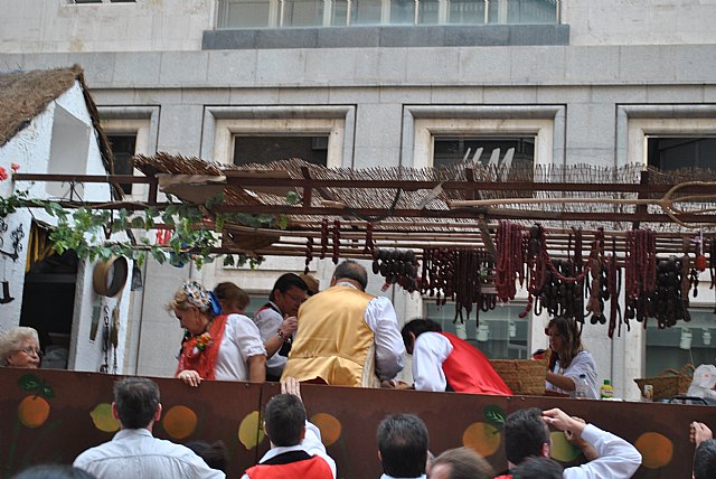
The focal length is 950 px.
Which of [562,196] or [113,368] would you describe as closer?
[562,196]

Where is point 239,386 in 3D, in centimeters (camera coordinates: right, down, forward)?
(-73, 91, 591)

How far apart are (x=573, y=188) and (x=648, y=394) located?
2.45 m

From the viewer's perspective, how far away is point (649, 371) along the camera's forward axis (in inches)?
500

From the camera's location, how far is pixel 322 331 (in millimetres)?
6363

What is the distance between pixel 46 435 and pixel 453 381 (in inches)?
104

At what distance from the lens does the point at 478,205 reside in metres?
6.54

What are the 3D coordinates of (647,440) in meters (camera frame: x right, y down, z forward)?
(1.66, 1.15, 5.47)

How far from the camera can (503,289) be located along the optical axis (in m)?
6.91

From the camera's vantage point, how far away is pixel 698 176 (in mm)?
6141

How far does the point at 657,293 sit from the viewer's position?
7820mm

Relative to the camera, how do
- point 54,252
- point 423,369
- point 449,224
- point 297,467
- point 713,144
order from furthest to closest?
point 713,144, point 54,252, point 449,224, point 423,369, point 297,467

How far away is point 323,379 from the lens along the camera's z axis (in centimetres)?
623

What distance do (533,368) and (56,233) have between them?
4.07 meters

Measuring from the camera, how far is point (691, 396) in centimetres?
675

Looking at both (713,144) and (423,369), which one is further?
(713,144)

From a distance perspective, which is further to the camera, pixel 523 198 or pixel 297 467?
pixel 523 198

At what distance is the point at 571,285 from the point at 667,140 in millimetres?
6406

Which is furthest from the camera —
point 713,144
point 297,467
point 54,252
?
point 713,144

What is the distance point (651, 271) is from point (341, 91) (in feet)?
25.9

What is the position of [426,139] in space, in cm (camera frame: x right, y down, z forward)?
(100, -145, 1384)

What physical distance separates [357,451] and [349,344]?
83cm

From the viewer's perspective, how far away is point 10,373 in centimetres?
620
